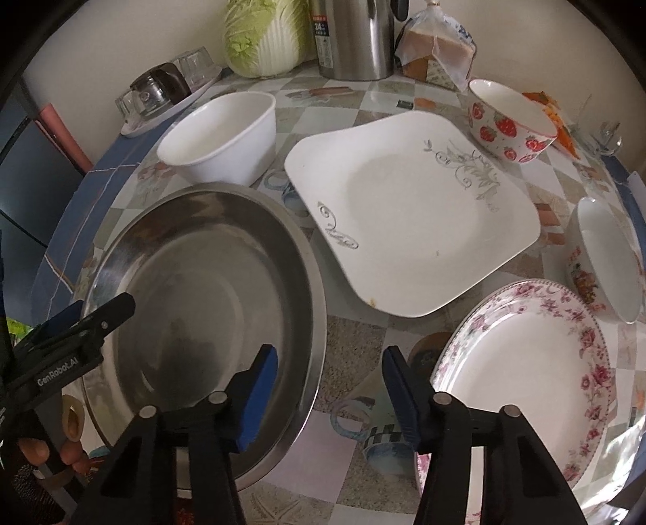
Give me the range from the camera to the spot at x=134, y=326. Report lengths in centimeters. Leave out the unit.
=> 17.2
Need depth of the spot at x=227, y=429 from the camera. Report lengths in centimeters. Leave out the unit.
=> 6.3
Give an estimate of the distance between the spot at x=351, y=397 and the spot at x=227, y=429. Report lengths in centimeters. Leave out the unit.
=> 9.3
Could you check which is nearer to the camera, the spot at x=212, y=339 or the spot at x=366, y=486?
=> spot at x=366, y=486
